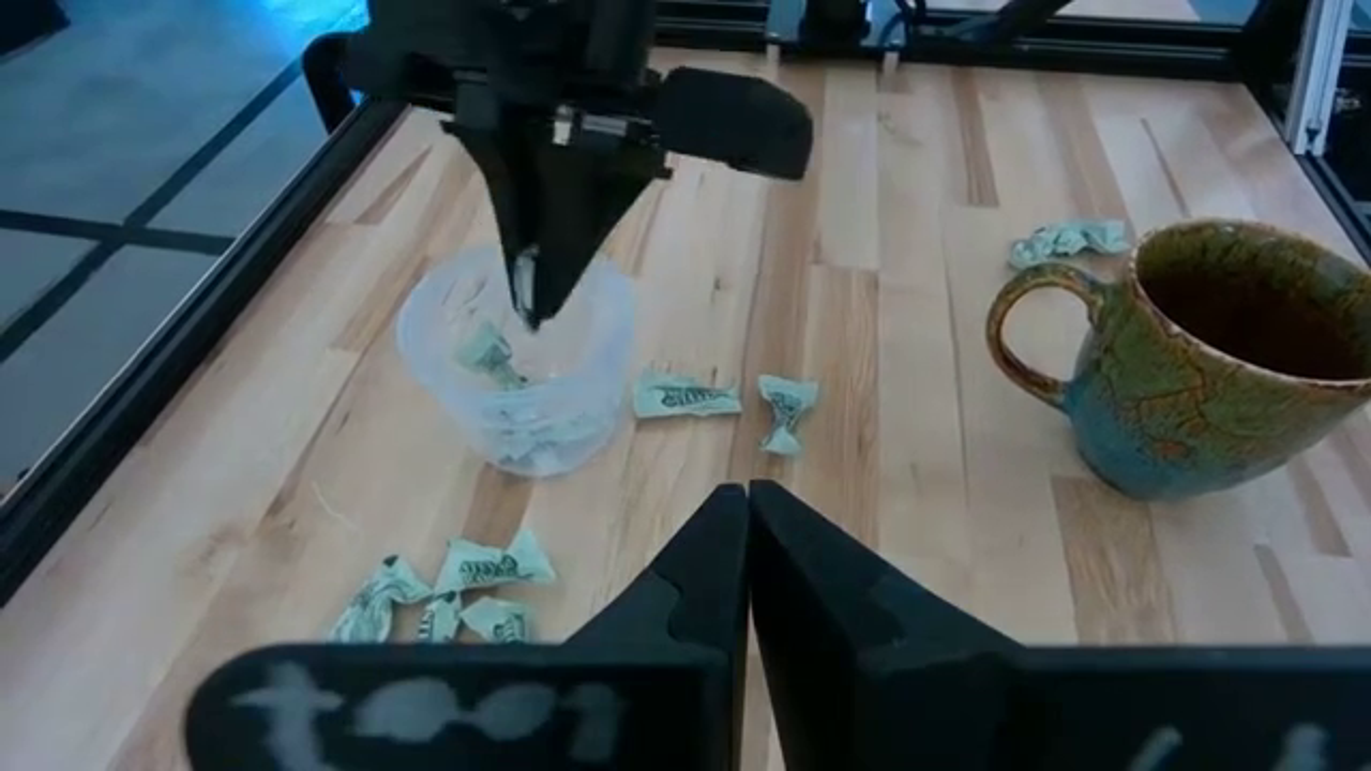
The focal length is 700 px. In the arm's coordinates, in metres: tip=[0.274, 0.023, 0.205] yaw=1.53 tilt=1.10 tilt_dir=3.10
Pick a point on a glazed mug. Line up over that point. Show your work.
Glazed mug: pixel (1222, 375)
Spot straight below the gripper: below the image
Offset right in the image ≈ 0.191 m
Offset up in the image ≈ 0.122 m
Image right, in the arm's axes = (cos(yaw), sin(yaw)) = (cos(1.53), sin(1.53)) = (0.041, 0.999)
Image up, in the arm's axes = (-sin(yaw), cos(yaw)) = (-0.999, 0.041)
Move = offset right × image right + offset up × image up = 0.191 × (0.041, 0.999) + 0.122 × (-0.999, 0.041) = (-0.114, 0.196) m
New position = tip + move = (0.274, 0.023) + (-0.114, 0.196) = (0.160, 0.219) m
Length of the move = √((-0.114)² + 0.196²) = 0.227 m
Lined up to begin with (within 0.02 m)? 0.227 ≥ 0.02, so no
